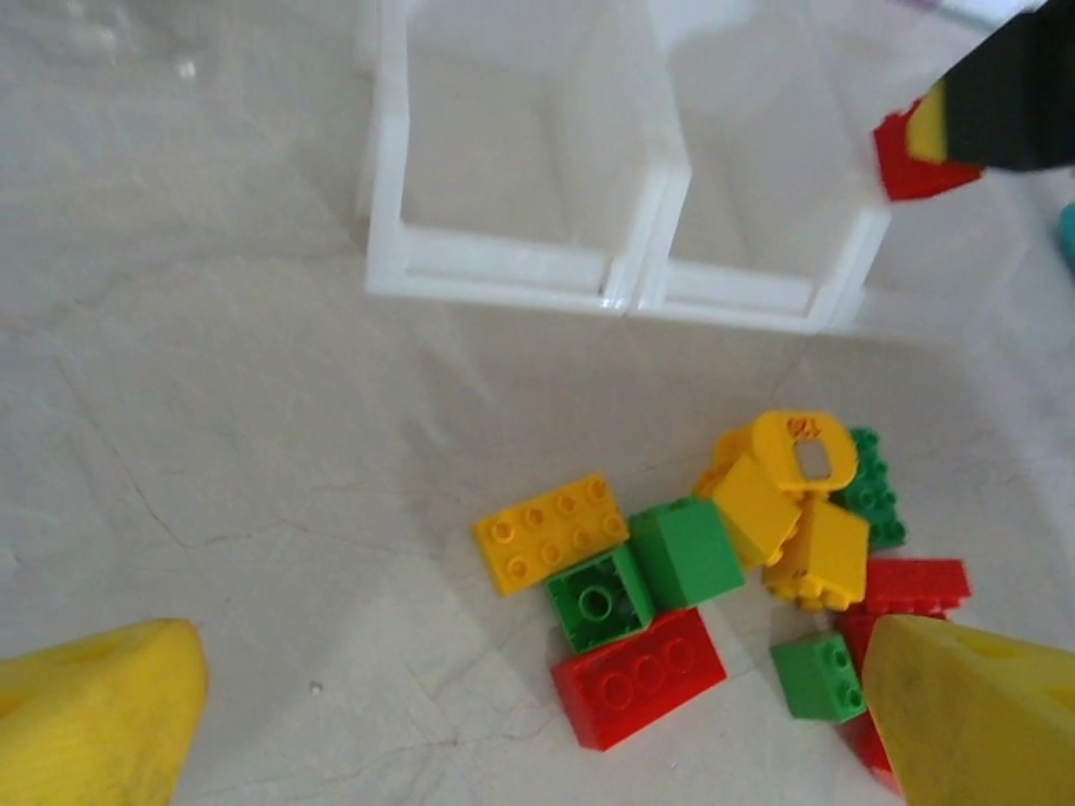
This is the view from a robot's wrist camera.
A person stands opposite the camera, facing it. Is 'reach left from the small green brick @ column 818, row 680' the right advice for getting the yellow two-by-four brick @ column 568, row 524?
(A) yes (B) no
B
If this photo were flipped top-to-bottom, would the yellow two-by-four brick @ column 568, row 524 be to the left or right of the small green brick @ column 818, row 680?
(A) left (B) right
A
